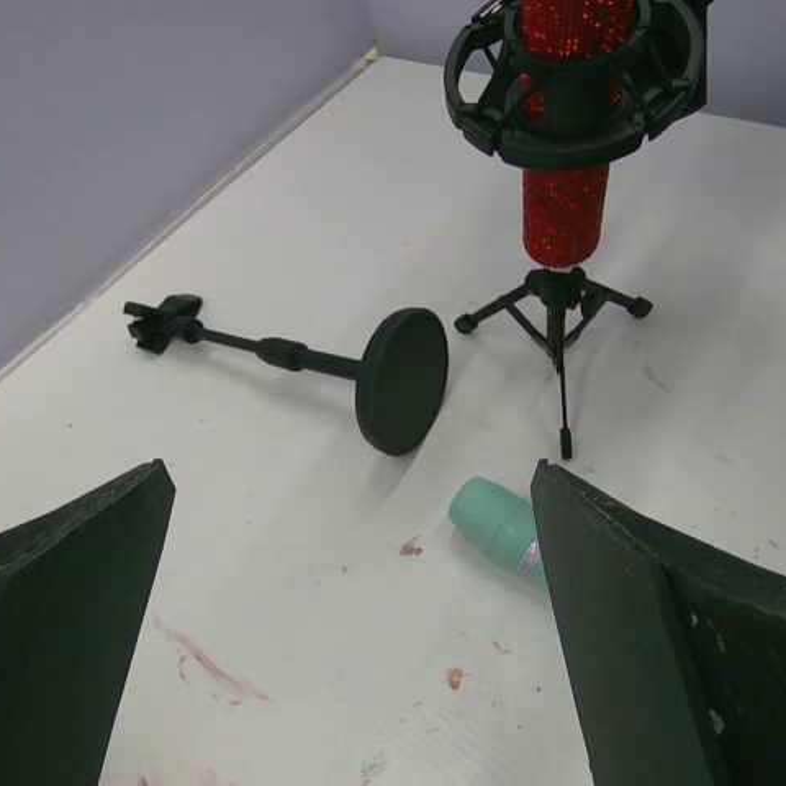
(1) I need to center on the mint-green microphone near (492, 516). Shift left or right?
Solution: right
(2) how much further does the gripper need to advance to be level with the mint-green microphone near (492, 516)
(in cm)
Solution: 12.7
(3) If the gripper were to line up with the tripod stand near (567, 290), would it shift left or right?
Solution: right
